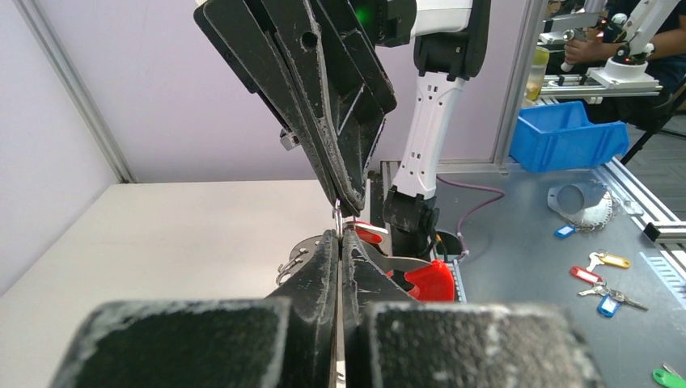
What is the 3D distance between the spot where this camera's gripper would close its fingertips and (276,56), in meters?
0.089

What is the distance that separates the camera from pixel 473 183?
32.71 inches

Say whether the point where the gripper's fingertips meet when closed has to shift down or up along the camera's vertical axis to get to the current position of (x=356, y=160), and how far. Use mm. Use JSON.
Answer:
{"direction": "up", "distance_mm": 35}

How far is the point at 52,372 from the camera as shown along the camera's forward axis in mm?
535

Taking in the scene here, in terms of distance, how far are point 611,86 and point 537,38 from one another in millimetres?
636

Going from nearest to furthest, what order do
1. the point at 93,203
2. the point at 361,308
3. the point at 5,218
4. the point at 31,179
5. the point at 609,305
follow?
the point at 361,308
the point at 609,305
the point at 5,218
the point at 31,179
the point at 93,203

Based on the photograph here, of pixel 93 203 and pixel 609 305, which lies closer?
pixel 609 305

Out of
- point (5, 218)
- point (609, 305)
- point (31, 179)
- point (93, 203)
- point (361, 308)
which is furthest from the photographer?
point (93, 203)

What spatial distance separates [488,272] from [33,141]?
956mm

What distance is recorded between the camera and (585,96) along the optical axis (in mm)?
1148

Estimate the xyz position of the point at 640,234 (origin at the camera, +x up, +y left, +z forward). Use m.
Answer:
(-0.075, -0.576, 0.671)

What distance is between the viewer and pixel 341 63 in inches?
7.23

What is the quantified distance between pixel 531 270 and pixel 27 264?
996 mm

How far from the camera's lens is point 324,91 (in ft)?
0.524

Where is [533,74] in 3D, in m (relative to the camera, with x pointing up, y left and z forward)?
(0.366, -0.573, 1.047)

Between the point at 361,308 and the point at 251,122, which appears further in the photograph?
the point at 251,122

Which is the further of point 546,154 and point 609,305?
point 546,154

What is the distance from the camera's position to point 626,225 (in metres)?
0.691

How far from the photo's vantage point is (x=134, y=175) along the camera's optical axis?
3.231 ft

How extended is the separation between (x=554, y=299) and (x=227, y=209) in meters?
0.685

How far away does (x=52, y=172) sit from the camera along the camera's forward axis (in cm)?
77.2

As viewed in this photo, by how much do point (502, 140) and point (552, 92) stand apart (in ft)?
1.543

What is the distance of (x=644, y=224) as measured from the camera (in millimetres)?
689

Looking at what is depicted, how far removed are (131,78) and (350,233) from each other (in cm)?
89.2

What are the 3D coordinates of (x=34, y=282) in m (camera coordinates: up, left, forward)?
(-0.172, 0.611, 0.678)

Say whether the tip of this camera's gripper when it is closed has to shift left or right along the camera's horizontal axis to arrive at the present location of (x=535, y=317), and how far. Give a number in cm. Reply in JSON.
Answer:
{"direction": "right", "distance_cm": 2.0}

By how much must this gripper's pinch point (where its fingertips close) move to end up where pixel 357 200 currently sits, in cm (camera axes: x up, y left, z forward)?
(1.6, -0.7, 0.4)
